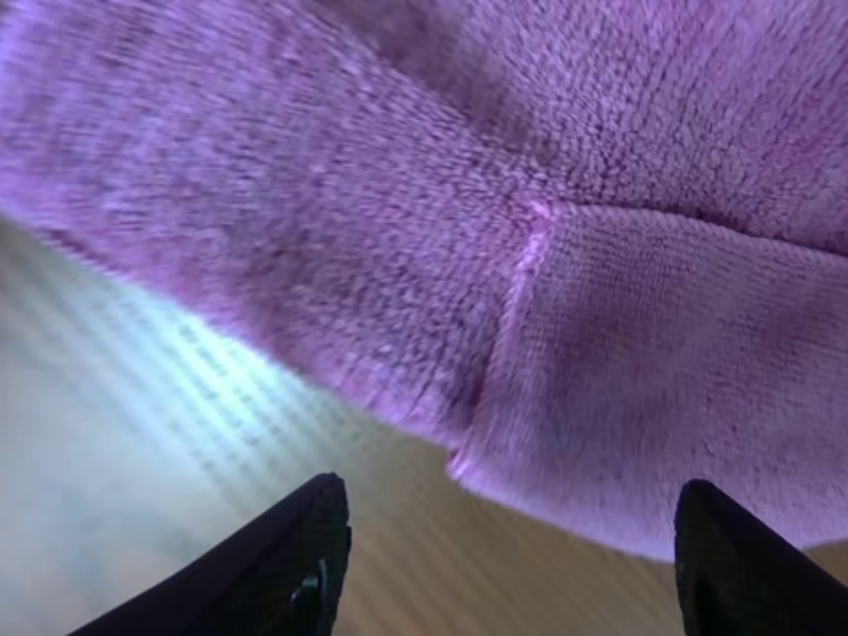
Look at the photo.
1. I'm aiming for the cloth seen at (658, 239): left or right from here?
Right
2. In this camera frame, is the cloth above or below where the gripper is pointing, i.e. should it move up or down?
Up
3. Along the gripper's pointing direction, how far is the fingertip plane from the cloth in inches?
2.4 inches
